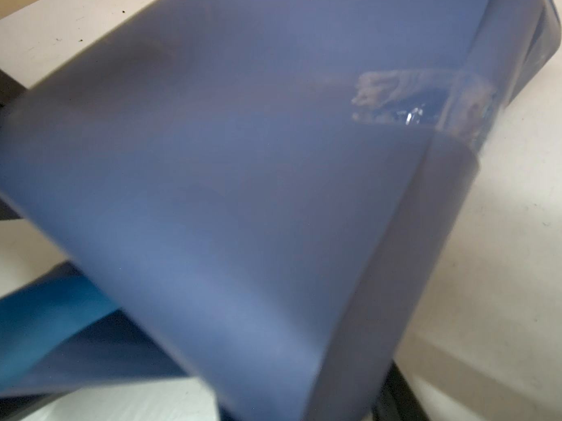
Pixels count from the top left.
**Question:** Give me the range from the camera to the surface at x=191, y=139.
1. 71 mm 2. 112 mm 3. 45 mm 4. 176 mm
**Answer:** 1

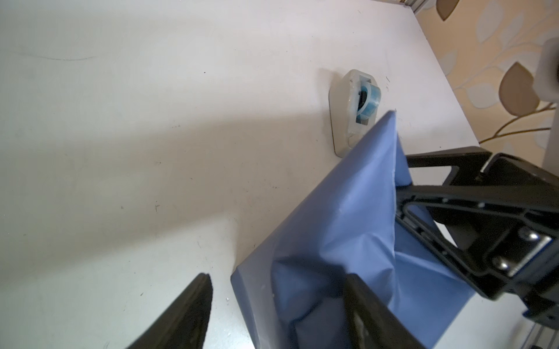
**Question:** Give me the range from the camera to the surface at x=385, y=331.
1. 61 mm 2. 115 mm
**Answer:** 1

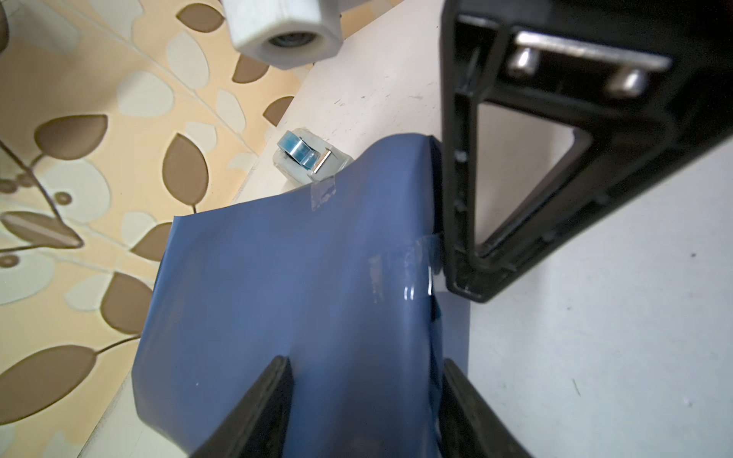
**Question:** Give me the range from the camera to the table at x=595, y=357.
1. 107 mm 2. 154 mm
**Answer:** 1

